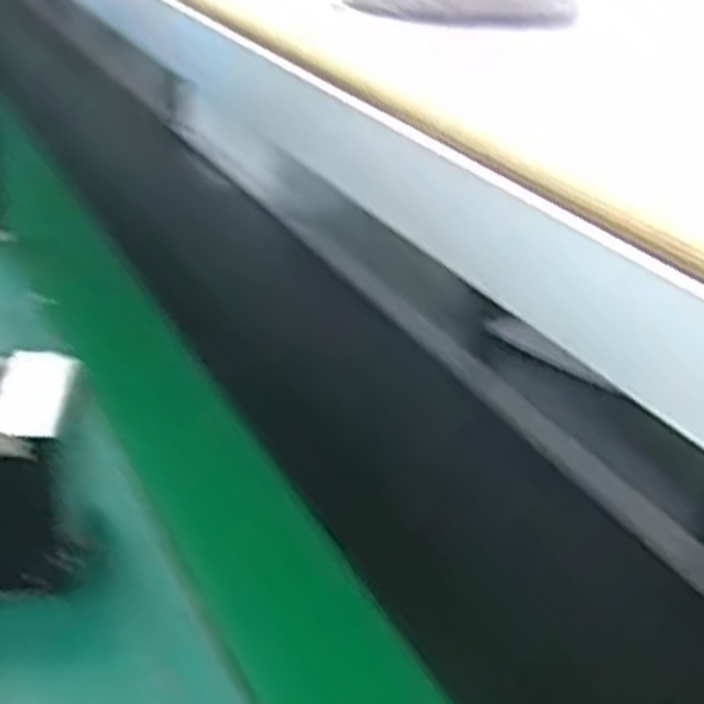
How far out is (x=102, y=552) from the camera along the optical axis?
2.671 ft

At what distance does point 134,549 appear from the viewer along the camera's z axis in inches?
32.19

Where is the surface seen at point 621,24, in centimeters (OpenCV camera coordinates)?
(17.8, -21.4, 69.1)

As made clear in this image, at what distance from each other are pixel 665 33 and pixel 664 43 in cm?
1.4

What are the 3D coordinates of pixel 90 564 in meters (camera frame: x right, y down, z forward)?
(-0.208, 0.170, 0.815)

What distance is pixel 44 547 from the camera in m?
0.802

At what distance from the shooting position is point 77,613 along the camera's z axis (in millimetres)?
791

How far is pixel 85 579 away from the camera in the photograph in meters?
0.812

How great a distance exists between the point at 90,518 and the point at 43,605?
7.8cm

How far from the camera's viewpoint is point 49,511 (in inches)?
31.31

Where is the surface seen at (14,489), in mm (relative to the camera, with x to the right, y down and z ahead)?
(-255, 106, 781)

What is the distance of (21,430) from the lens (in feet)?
2.589

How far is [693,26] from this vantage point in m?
0.760

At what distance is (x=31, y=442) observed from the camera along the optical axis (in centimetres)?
76.6
